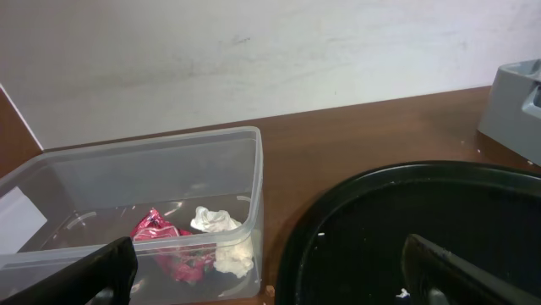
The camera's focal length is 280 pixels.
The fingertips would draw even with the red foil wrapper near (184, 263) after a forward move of 8.7 centimetres.
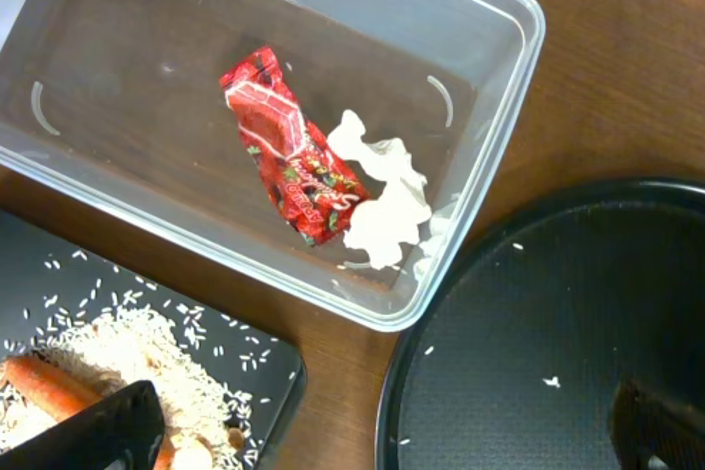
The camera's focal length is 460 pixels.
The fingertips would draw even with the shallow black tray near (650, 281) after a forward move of 21.0 centimetres.
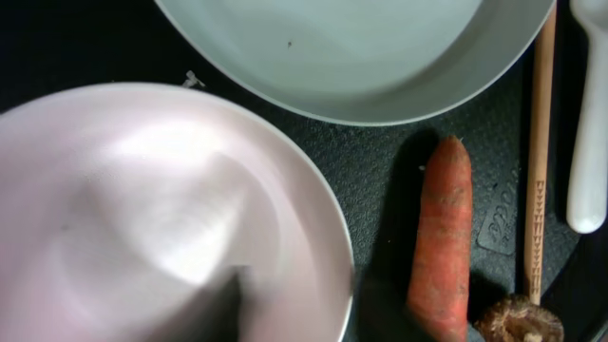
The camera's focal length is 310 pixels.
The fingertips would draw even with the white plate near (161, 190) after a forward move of 2.9 centimetres.
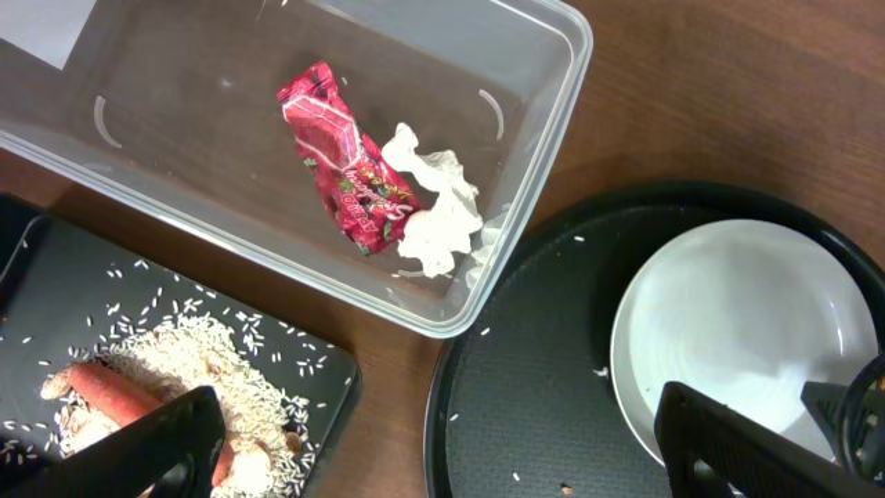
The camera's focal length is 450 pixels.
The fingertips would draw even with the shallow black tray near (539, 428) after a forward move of 15.9 centimetres.
